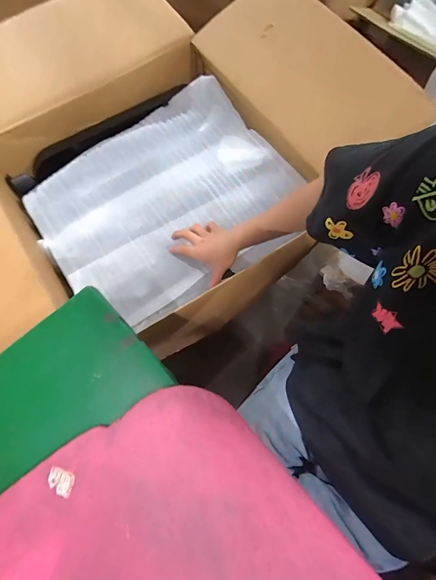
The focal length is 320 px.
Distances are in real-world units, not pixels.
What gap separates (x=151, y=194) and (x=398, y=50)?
1.035 m

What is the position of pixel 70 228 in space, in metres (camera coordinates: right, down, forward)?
(-0.313, -0.130, 0.669)

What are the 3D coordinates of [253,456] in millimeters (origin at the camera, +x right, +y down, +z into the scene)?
(29, 134, 255)

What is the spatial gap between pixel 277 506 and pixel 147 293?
1.474 feet

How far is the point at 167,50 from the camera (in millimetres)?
740

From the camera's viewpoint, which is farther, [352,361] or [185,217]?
[185,217]

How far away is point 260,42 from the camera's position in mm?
691

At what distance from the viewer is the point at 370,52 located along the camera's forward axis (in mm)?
631

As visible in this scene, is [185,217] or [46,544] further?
[185,217]

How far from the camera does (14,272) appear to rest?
0.580 metres

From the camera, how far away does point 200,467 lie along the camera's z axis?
0.831 feet

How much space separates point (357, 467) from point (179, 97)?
819 mm

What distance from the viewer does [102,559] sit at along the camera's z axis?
0.756ft

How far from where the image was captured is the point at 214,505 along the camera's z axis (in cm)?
24.5

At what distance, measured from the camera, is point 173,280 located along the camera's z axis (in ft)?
2.056

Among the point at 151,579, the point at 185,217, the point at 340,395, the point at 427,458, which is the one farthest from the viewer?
the point at 185,217

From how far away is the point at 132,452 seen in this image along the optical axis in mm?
254

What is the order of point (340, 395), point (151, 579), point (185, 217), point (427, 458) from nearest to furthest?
point (151, 579) < point (427, 458) < point (340, 395) < point (185, 217)

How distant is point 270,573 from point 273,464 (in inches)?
2.83

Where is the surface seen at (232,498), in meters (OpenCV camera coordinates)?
(0.011, 0.163, 0.247)

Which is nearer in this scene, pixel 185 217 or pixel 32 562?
pixel 32 562

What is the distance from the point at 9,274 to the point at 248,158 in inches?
21.43

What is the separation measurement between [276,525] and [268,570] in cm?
2.9
